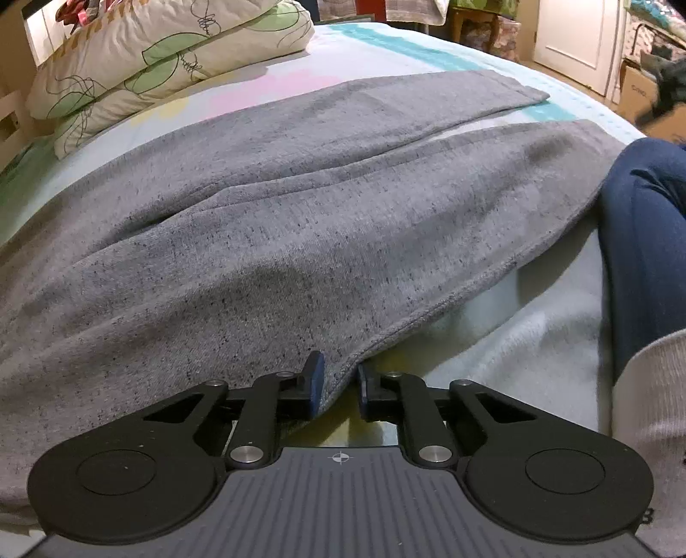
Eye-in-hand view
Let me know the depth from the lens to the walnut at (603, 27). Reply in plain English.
I can't find the walnut in this picture.
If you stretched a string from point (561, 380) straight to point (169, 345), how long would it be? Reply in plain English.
I get 0.221 metres.
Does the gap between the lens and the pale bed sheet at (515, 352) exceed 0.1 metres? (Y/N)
Y
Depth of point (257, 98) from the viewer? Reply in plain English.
0.396 metres.
